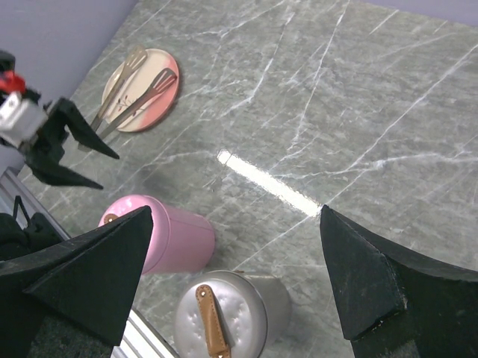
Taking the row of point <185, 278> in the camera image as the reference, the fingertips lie above it.
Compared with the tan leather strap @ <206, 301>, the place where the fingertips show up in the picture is higher.
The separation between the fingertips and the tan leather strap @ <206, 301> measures 203 millimetres.
